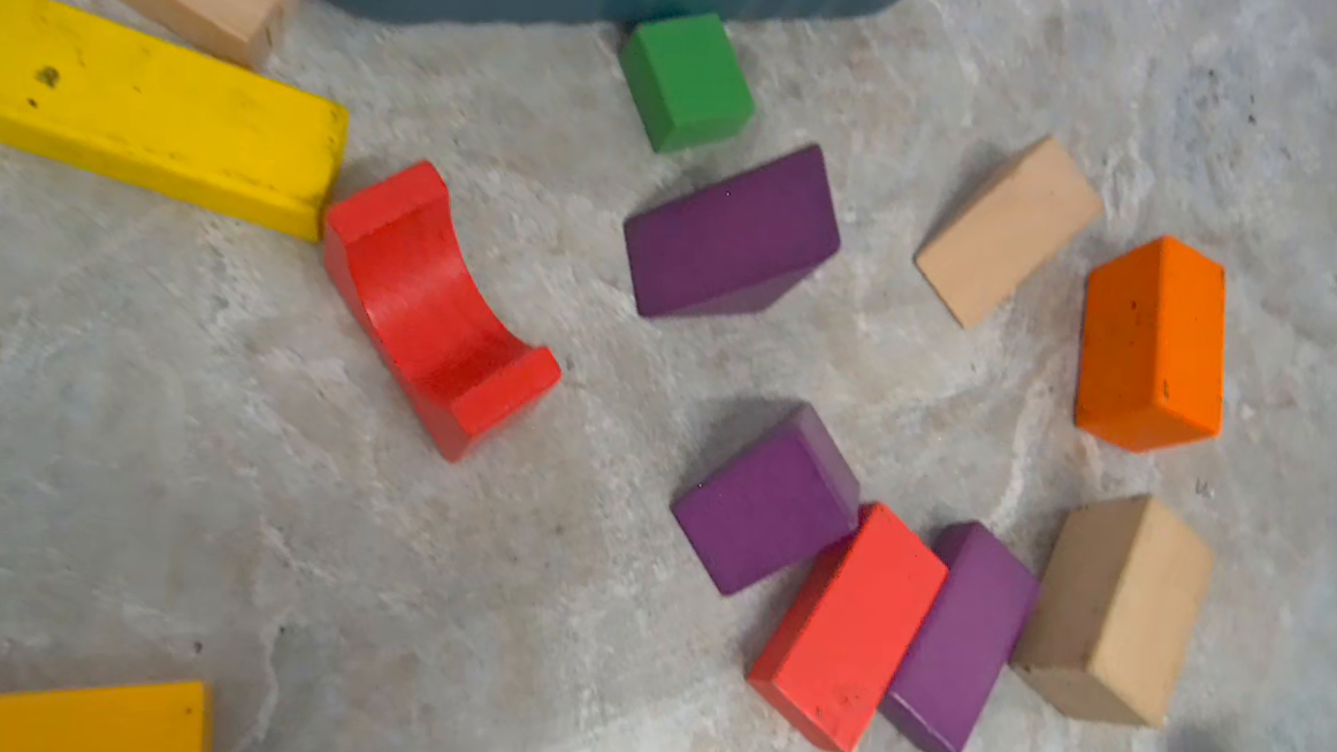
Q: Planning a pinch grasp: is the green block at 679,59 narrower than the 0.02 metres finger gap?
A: No
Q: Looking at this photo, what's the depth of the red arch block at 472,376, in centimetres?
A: Looks like 17.9 centimetres.
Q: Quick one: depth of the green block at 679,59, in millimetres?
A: Looks like 223 millimetres.
